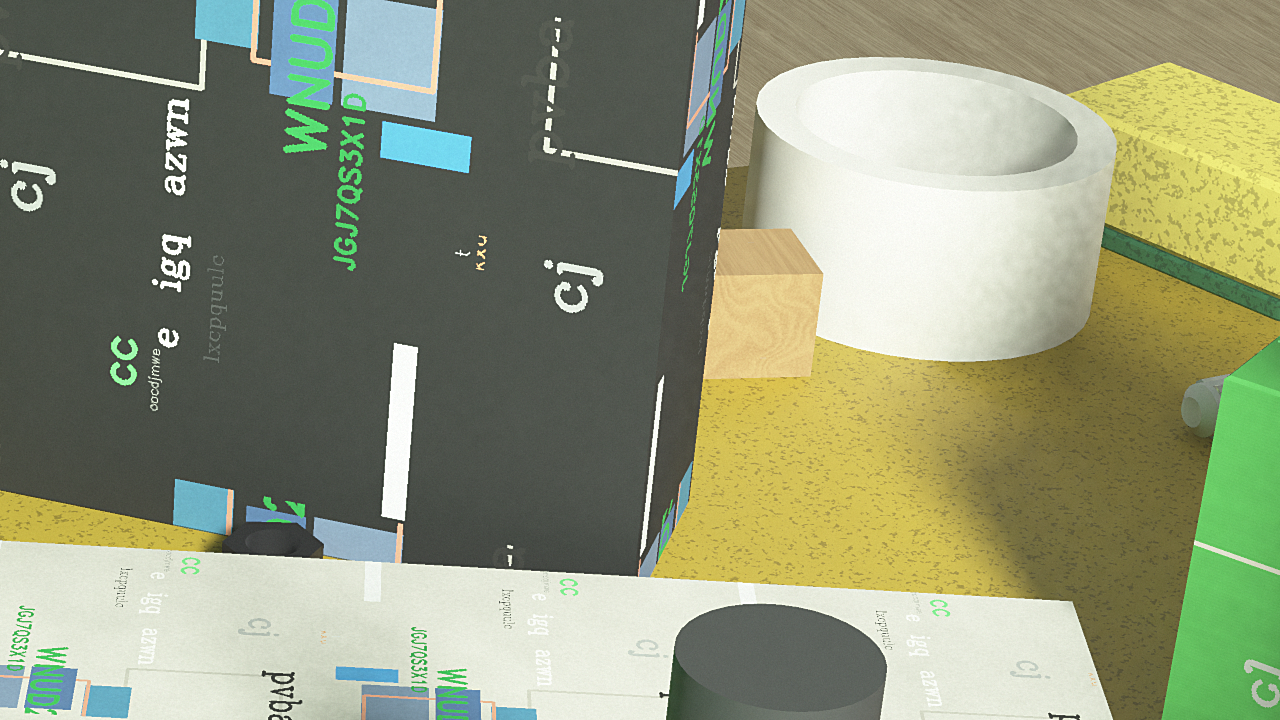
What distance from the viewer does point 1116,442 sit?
34.59 inches

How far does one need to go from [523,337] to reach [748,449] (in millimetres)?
119

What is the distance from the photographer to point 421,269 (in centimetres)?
75.0

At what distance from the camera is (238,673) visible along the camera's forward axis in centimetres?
70.5

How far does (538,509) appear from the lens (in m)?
0.767

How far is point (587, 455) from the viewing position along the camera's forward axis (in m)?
0.759

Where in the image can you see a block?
(762, 306)

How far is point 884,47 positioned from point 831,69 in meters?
2.806

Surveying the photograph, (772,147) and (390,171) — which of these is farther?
(772,147)

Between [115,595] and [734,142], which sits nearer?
[115,595]

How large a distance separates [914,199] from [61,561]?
0.261m

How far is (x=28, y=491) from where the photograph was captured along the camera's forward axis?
0.796 metres

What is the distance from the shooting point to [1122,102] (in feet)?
3.258

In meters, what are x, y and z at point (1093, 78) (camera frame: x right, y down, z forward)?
(0.482, -0.299, 3.726)

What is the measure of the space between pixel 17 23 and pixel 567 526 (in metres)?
0.161

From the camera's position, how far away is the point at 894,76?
0.970 m

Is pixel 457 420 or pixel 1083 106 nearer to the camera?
pixel 457 420

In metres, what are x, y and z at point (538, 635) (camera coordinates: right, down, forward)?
(-0.021, 0.057, 0.731)
